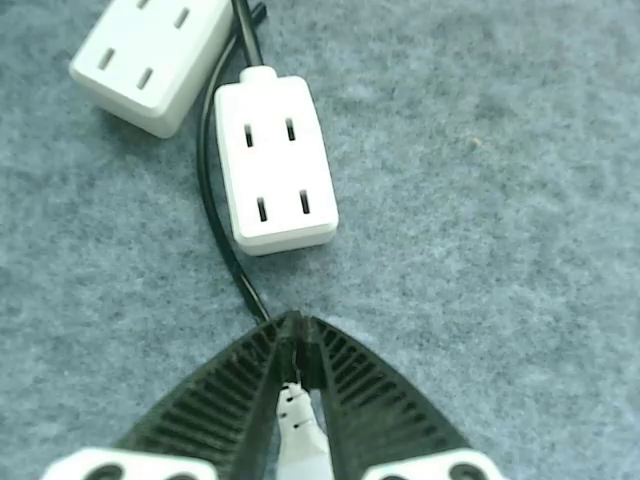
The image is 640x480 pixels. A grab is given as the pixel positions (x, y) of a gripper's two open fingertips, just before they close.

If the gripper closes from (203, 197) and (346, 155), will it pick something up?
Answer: Yes

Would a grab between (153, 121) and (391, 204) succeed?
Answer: No

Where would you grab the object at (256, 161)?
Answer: [[190, 178], [355, 150]]

